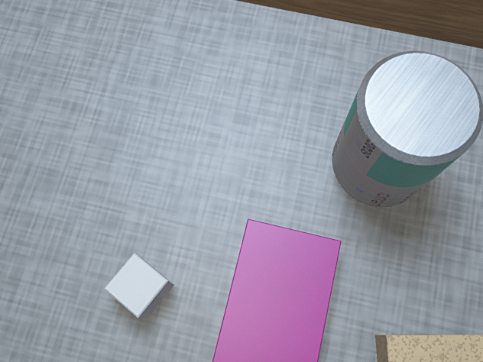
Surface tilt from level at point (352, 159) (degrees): 90°
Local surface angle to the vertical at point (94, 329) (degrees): 90°
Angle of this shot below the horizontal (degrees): 73°
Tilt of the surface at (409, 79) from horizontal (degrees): 0°
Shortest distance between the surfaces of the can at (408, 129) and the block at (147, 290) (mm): 147 millimetres
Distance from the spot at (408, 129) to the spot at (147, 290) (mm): 199 millimetres
